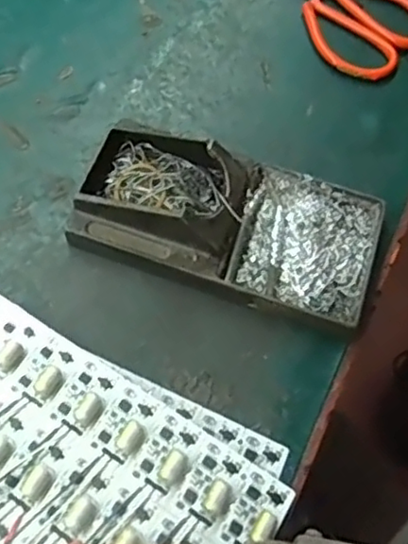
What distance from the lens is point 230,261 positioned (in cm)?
33.1

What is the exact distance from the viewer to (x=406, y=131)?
378mm

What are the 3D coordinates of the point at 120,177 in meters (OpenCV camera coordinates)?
(-0.046, -0.053, 0.343)

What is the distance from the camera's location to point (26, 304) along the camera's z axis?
0.33 meters

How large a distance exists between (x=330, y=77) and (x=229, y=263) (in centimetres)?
15.0

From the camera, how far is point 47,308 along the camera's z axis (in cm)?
33.1

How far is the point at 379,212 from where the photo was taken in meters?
0.34

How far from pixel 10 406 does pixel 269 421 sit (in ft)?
0.39

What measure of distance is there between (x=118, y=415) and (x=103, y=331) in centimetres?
4.9

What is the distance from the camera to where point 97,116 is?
376 mm

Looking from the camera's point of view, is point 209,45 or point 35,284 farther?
point 209,45

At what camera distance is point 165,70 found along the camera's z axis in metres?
0.39

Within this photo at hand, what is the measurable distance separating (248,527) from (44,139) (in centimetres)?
23.6

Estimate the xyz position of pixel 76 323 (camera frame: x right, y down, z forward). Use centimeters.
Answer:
(-6.5, 2.5, 32.9)

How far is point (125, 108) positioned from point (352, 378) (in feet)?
2.70

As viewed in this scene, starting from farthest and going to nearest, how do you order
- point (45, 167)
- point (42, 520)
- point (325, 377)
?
point (45, 167)
point (325, 377)
point (42, 520)

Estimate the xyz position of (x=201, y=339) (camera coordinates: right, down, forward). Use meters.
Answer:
(-0.001, 0.034, 0.328)

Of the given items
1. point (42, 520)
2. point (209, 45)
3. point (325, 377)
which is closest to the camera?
point (42, 520)

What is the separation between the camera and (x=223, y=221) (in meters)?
0.32

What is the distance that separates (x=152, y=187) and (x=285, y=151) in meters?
0.09

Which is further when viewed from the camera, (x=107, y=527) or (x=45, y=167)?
(x=45, y=167)

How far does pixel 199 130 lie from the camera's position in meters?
0.38

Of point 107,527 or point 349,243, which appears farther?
point 349,243
